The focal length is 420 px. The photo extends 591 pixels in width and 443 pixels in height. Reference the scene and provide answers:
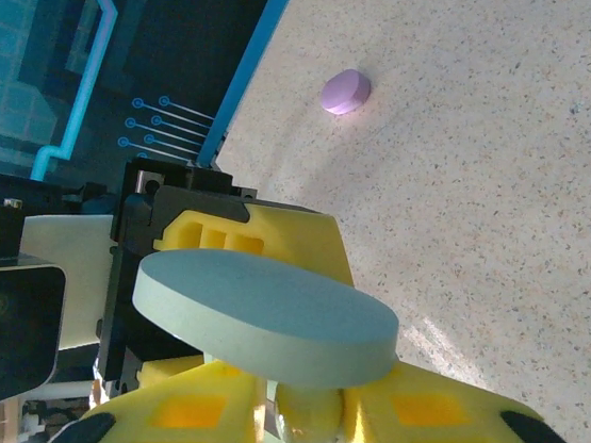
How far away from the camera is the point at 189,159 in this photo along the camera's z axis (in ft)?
2.589

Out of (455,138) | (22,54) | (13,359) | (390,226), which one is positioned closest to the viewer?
(13,359)

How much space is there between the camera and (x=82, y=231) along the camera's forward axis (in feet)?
0.515

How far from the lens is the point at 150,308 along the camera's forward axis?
0.081 meters

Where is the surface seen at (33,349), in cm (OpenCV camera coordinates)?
(-8.1, 3.9, 12.8)

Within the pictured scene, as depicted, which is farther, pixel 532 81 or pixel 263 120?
pixel 263 120

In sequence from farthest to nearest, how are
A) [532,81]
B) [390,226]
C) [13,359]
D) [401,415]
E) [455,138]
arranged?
[390,226], [455,138], [532,81], [13,359], [401,415]

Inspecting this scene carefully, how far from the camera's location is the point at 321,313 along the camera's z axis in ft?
0.255

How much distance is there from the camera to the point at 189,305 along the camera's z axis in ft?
0.246

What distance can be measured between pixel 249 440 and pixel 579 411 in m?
0.295

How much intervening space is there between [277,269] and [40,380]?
0.093 metres

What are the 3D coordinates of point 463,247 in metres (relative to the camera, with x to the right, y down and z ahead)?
(0.143, 0.022, 0.351)

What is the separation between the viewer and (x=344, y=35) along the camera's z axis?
1.686 feet

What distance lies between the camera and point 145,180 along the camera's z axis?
160 mm

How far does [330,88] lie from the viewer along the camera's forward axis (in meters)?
0.477

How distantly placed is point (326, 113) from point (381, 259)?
205 mm

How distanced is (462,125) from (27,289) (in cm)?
35.4

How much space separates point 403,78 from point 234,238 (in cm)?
37.0

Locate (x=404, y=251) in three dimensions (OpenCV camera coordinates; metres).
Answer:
(0.103, 0.029, 0.396)

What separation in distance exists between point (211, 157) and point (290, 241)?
66.3cm

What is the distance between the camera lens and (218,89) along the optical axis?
74.3 cm

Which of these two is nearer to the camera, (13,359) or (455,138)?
(13,359)

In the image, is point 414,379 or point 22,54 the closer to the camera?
point 414,379
